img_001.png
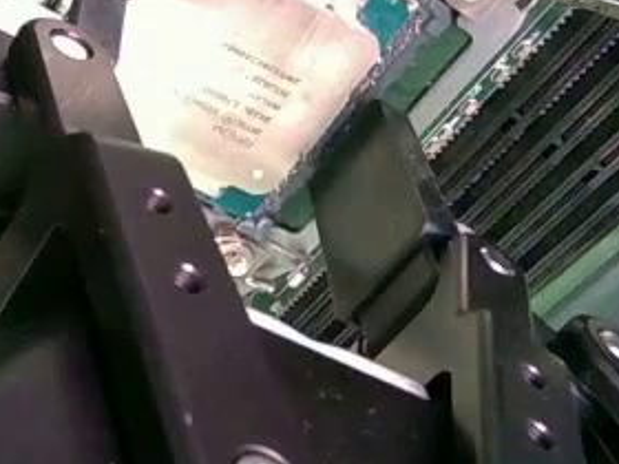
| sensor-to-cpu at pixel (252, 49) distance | 5.7 inches |
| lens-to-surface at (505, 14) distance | 6.0 inches |
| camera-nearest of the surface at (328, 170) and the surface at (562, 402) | The surface at (562, 402) |
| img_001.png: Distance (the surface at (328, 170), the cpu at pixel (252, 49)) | 1.2 inches |
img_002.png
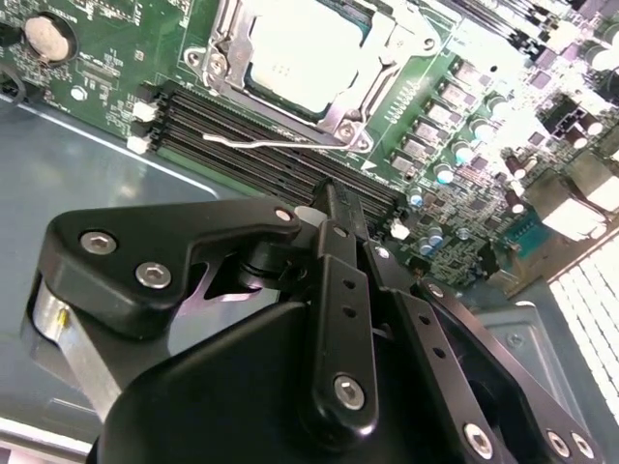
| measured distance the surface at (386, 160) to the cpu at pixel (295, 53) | 2.9 inches |
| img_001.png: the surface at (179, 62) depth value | 5.7 inches |
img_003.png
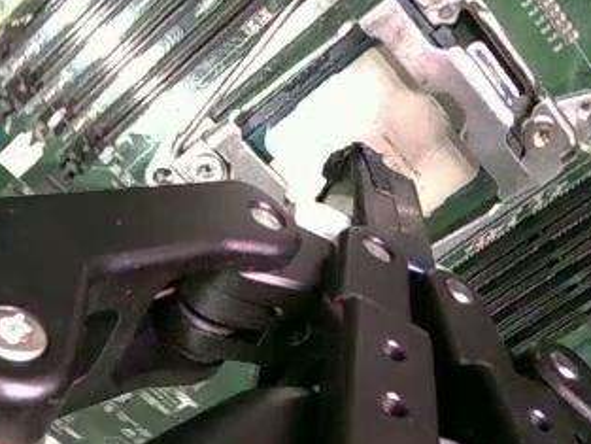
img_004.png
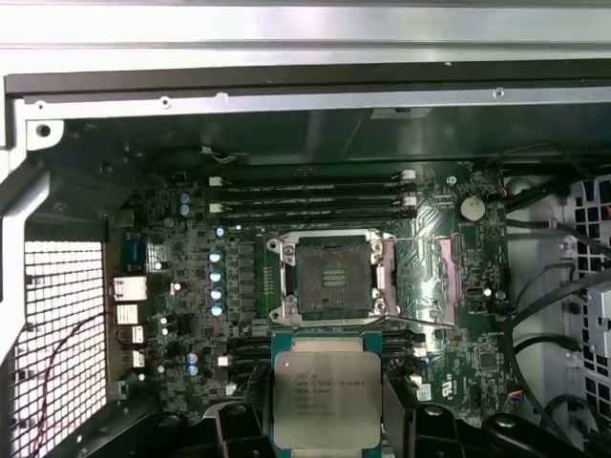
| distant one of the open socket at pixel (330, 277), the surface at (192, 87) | The open socket at pixel (330, 277) |
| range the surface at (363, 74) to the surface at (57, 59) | 11.7 inches |
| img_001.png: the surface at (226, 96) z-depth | 5.9 inches |
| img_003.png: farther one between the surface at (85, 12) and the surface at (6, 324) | The surface at (85, 12) |
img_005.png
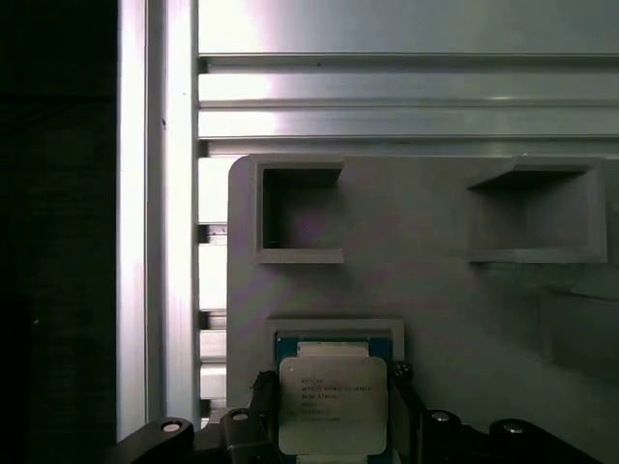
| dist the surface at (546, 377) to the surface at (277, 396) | 4.8 inches |
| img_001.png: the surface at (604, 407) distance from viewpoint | 4.9 inches |
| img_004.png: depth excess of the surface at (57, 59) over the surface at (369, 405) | 6.7 inches |
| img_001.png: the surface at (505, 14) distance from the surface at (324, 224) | 1.9 inches |
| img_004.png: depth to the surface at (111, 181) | 8.8 inches |
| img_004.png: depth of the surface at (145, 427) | 3.9 inches |
